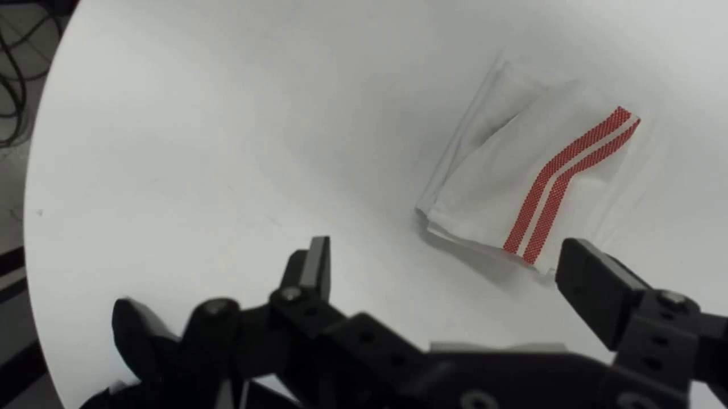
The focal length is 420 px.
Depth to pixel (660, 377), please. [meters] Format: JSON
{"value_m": 0.078}
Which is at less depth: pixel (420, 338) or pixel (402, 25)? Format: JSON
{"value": "pixel (402, 25)"}
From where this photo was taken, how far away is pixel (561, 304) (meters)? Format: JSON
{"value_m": 0.369}
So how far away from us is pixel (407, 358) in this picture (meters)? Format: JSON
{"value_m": 0.083}
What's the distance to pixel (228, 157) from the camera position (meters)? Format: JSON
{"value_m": 0.359}
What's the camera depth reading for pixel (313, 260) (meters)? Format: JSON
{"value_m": 0.135}
